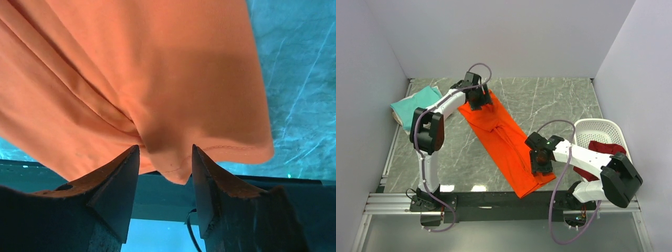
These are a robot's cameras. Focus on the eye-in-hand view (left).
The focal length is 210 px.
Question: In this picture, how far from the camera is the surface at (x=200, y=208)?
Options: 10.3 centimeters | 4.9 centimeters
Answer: 10.3 centimeters

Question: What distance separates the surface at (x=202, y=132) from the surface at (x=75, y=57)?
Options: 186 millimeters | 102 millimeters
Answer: 102 millimeters

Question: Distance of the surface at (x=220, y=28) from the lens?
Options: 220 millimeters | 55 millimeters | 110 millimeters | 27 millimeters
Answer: 110 millimeters

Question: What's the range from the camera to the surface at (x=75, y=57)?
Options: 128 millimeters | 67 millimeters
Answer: 128 millimeters

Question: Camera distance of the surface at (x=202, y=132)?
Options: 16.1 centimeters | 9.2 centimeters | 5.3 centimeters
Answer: 16.1 centimeters

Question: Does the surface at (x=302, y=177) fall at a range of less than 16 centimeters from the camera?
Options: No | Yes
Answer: No

